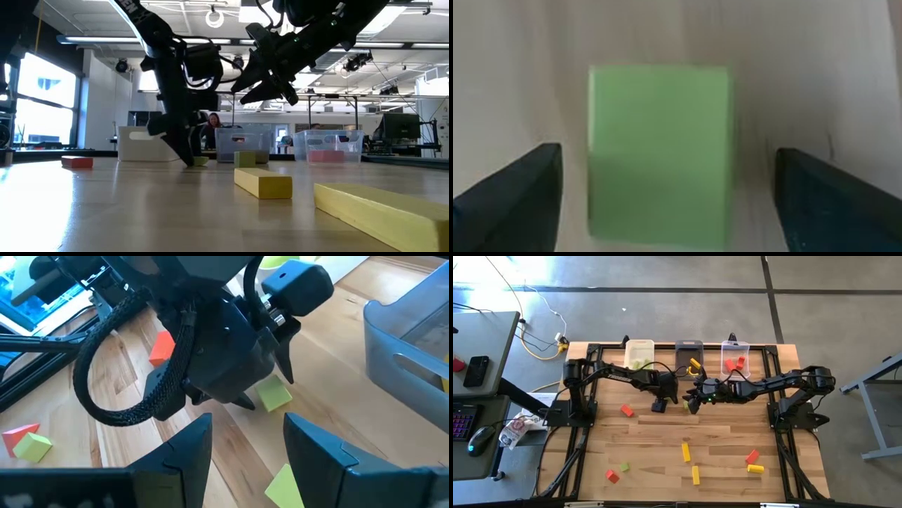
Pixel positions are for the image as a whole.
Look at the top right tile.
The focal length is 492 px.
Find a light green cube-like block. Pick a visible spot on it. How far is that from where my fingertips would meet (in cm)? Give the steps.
Where the fingertips would meet: at (679, 169), depth ≈ 11.0 cm
Light green cube-like block: at (660, 159), depth ≈ 9.5 cm
Ahead = object depth − fingertip depth = 9.5 − 11.0 = -1.5 cm
Right of the fingertips ≈ -0.5 cm
Down from the fingertips ≈ -0.4 cm
Total distance = √(ahead² + right² + down²) = √((-1.5)² + (-0.5)² + (-0.4)²) = 1.6 cm
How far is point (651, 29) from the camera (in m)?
0.113
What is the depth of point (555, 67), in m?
0.118
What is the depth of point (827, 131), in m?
0.108
